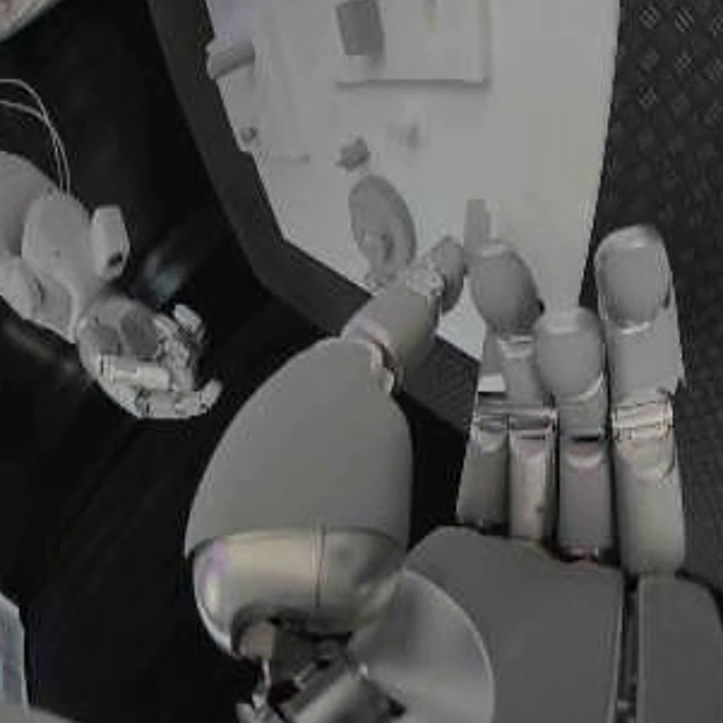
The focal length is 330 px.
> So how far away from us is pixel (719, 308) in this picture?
3.1 inches
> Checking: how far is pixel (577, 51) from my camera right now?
3.0 inches
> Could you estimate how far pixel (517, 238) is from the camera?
5.9 inches
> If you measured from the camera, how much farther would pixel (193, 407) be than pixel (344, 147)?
4.7 inches
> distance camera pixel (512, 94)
4.2 inches
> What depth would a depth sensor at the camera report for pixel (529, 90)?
4.0 inches
